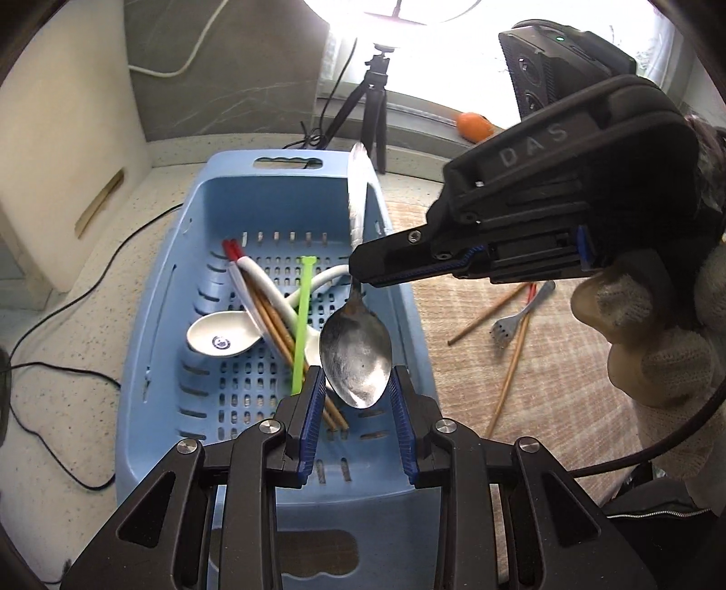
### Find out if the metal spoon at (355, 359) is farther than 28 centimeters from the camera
no

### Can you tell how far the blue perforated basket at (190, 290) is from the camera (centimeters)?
20 centimeters

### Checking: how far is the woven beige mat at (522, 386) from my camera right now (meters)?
0.22 meters

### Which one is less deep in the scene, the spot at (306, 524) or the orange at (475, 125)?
the spot at (306, 524)

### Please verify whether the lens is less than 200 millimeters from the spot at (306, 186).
no

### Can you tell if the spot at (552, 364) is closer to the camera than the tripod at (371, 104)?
yes

